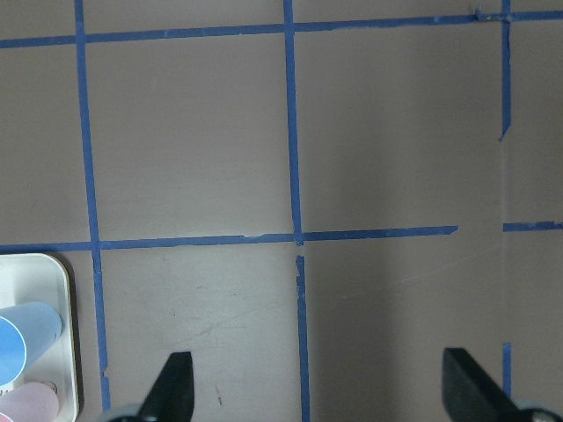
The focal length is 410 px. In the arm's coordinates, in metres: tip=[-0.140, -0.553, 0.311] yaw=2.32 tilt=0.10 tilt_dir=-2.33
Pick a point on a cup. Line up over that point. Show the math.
Cup: pixel (30, 325)
Where the gripper would land: (299, 256)
Offset right in the image: about -0.283 m
Offset up in the image: about -0.059 m
Image right, in the arm's axes = (cos(yaw), sin(yaw)) = (cos(2.32), sin(2.32)) = (-0.681, 0.732)
Image up, in the arm's axes = (-sin(yaw), cos(yaw)) = (-0.732, -0.681)
Move = offset right * image right + offset up * image up = -0.283 * (-0.681, 0.732) + (-0.059) * (-0.732, -0.681) = (0.236, -0.167) m
New position = tip + move = (-0.140, -0.553) + (0.236, -0.167) = (0.096, -0.720) m
Length of the move = sqrt(0.236^2 + (-0.167)^2) = 0.289 m
Lined up before the move (within 0.02 m)? 0.289 >= 0.02, so no
